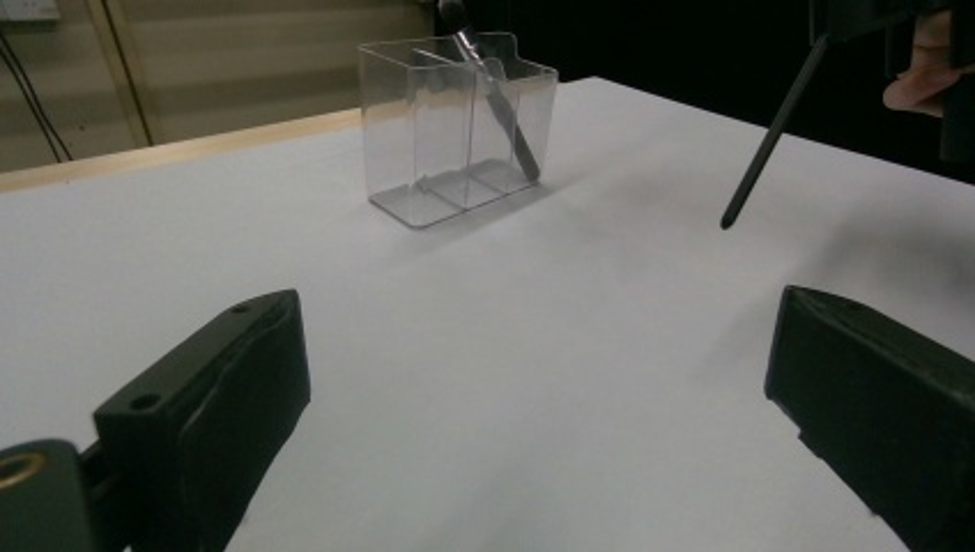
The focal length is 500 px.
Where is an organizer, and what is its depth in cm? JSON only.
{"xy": [456, 111], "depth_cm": 29.2}
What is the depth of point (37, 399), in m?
0.192
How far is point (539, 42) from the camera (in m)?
1.280
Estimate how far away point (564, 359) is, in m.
0.235
